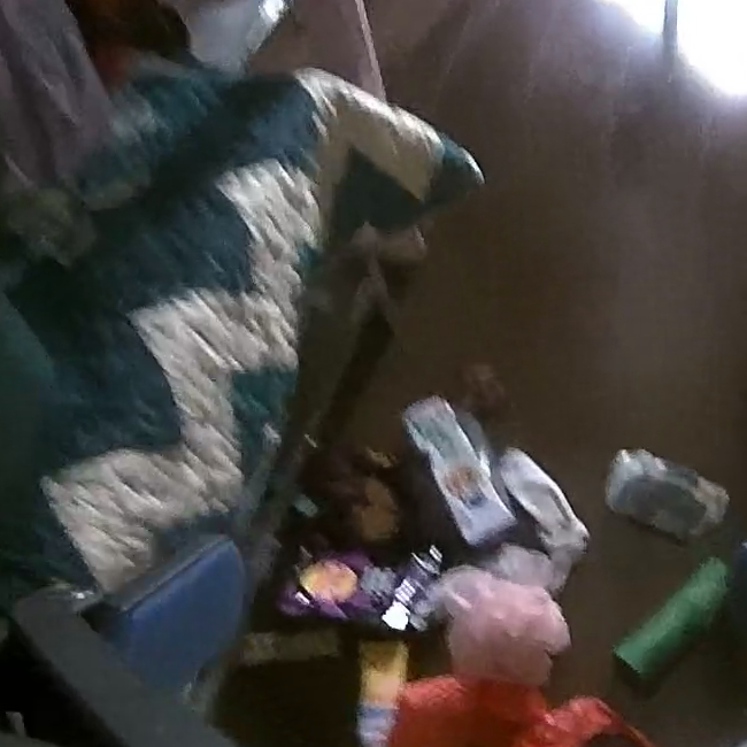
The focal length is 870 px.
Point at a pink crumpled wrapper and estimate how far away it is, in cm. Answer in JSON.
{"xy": [507, 617], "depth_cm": 74.4}
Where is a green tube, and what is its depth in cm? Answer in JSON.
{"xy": [674, 623], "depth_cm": 77.4}
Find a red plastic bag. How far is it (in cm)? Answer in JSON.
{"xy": [513, 726], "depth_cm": 73.0}
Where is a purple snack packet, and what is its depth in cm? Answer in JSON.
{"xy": [357, 583], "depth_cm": 82.2}
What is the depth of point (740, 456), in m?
0.898
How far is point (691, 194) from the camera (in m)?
1.120
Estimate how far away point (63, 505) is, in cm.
53.1
